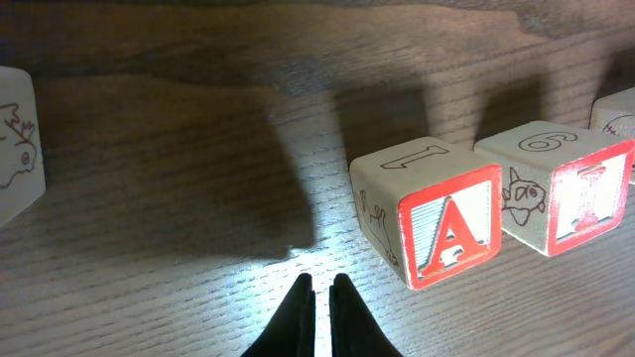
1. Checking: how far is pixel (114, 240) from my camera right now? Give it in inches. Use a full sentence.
The distance between the lens and pixel (114, 240) is 3.4 in.
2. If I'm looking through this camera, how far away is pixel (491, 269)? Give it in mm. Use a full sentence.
From the viewpoint of this photo, pixel (491, 269) is 137 mm away.
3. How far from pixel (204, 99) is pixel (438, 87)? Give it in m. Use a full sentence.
Between pixel (438, 87) and pixel (204, 99), the distance is 0.069 m.
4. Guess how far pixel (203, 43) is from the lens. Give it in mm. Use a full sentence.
From the viewpoint of this photo, pixel (203, 43) is 77 mm away.
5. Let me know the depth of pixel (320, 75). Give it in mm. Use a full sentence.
The distance from the camera to pixel (320, 75) is 88 mm.
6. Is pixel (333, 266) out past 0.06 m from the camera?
yes
